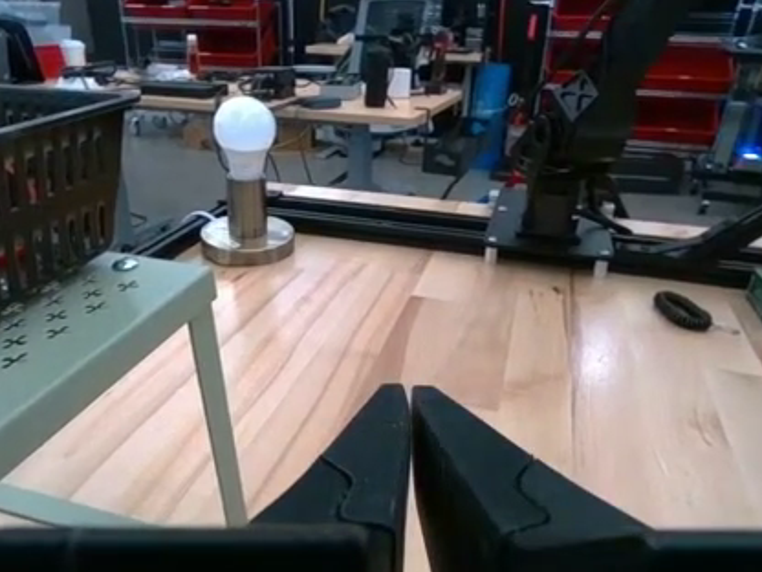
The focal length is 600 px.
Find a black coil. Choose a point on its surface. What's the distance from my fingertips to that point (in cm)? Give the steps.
Where the fingertips would meet: pixel (411, 417), depth ~ 11.0 cm
Black coil: pixel (687, 316), depth ~ 49.3 cm
Ahead = object depth - fingertip depth = 49.3 - 11.0 = 38.3 cm
Right of the fingertips ~ 26.7 cm
Down from the fingertips ~ -1.7 cm
Distance = sqrt(ahead**2 + right**2 + down**2) = sqrt(38.3**2 + 26.7**2 + (-1.7)**2) = 46.7 cm
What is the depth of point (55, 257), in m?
0.18
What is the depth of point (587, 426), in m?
0.37
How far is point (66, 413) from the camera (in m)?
0.15
